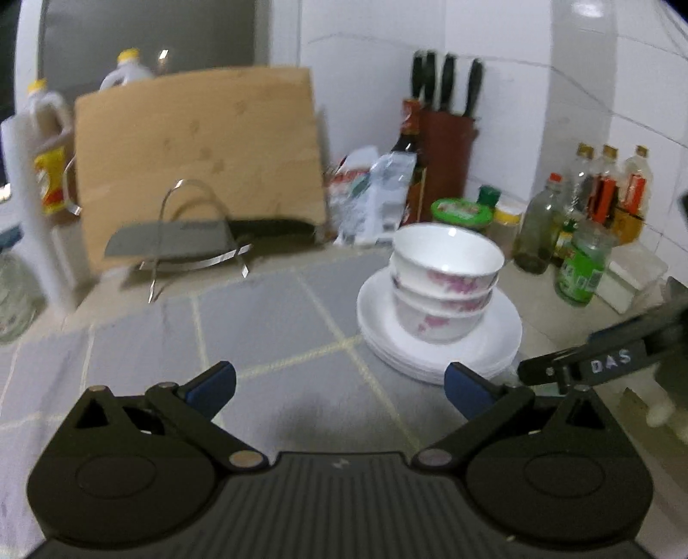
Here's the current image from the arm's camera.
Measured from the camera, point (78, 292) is 38.7 centimetres away.
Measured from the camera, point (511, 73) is 40.2 centimetres away.
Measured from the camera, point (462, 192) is 57.6 centimetres away.
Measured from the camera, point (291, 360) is 31.8 centimetres away.
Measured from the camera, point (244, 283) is 42.4 centimetres away.
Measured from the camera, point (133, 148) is 32.2 centimetres away.
